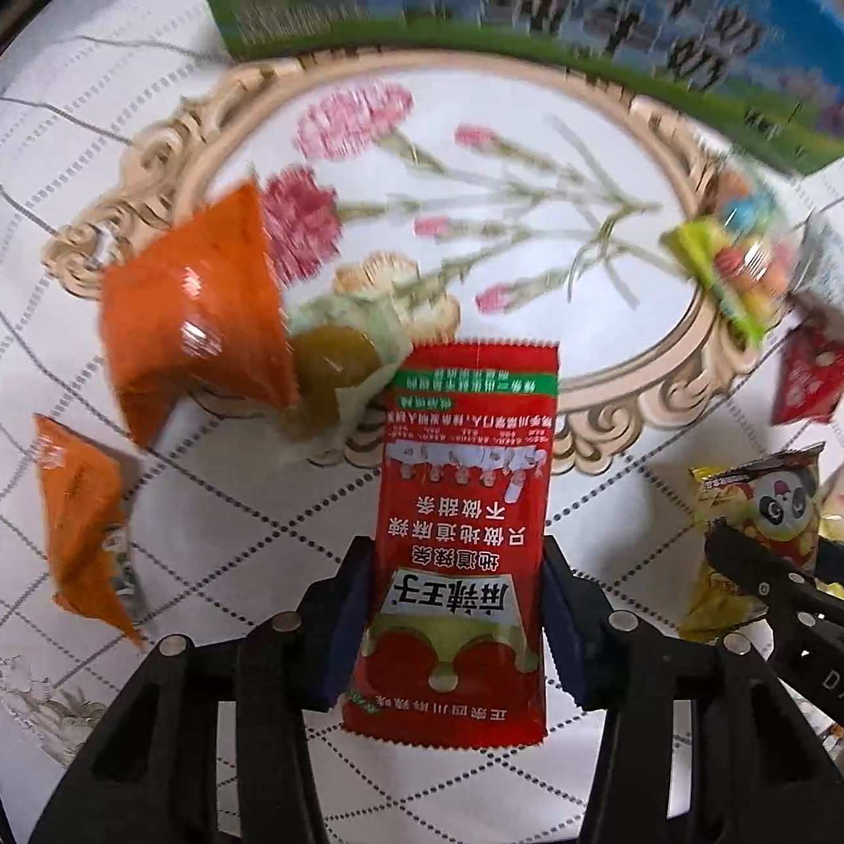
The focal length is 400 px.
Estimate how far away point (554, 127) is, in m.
0.124
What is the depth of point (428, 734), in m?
0.089
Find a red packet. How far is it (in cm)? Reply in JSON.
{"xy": [450, 663], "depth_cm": 9.6}
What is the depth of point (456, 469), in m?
0.113
